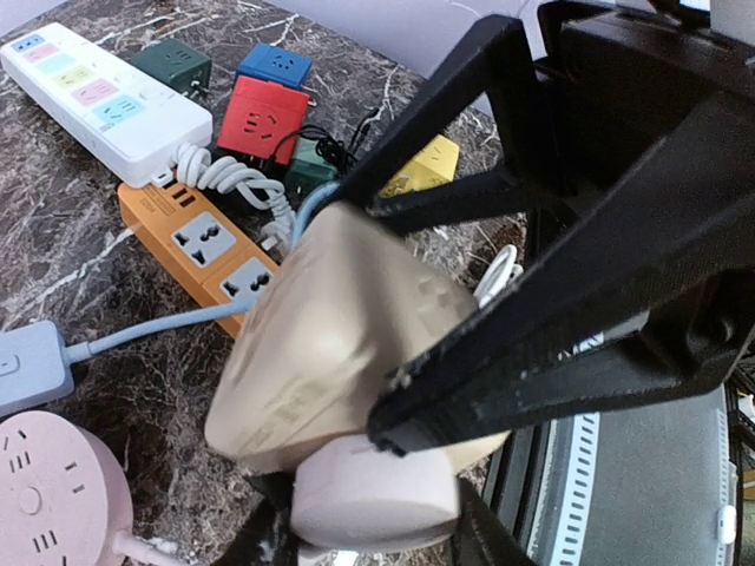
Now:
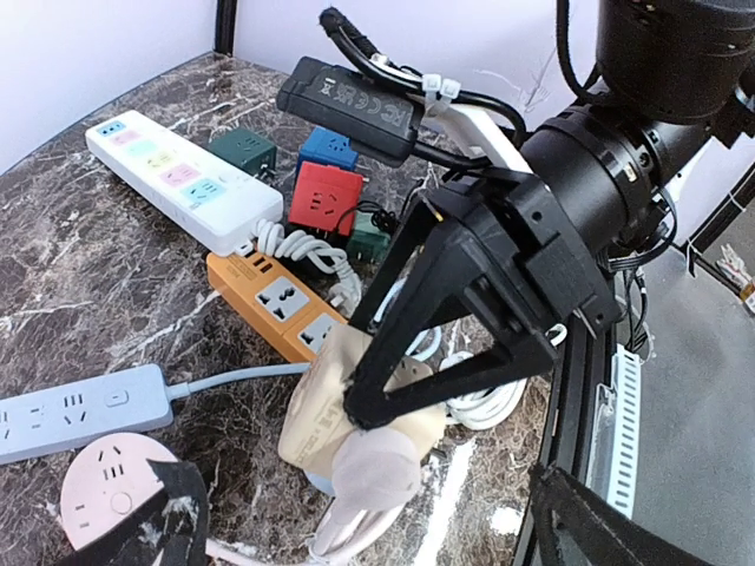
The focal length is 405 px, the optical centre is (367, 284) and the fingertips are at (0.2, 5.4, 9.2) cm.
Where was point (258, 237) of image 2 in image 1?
[179, 164]
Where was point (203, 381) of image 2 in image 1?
[107, 339]
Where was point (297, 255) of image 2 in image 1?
[224, 186]
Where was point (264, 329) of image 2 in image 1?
[182, 276]
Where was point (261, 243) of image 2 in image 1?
[181, 171]
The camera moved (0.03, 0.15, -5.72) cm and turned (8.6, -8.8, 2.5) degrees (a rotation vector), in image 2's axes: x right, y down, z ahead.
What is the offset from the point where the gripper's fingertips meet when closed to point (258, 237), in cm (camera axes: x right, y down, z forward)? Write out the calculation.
Match in image 1: (179, 164)
Lens distortion: too large to triangulate
Estimated depth ~ 32.7 cm
Right of the camera ~ -9.0 cm
Down from the camera ~ -3.9 cm
From the fingertips = (right, down, depth) - fingertips = (-9.0, -3.9, 32.7) - (0.2, 5.4, 9.2) = (-9.2, -9.3, 23.5) cm
Between the fingers? no
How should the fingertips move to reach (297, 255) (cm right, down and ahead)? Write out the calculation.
Match in image 1: (224, 186)
Lens distortion: small
With the camera's turn undone = (224, 186) rotated by (-8.6, 8.8, -2.5) degrees = (291, 256)
Parallax in x = 291 - 297 = -6 px, too small to triangulate
Estimated depth ~ 33.4 cm
Right of the camera = (x - centre x) * depth / focal length = (297 - 367) * 33.4 / 405 = -5.8 cm
Down from the camera = (y - centre y) * depth / focal length = (255 - 284) * 33.4 / 405 = -2.4 cm
From the fingertips = (right, down, depth) - fingertips = (-5.8, -2.4, 33.4) - (0.2, 5.4, 9.2) = (-6.0, -7.8, 24.2) cm
Between the fingers? no
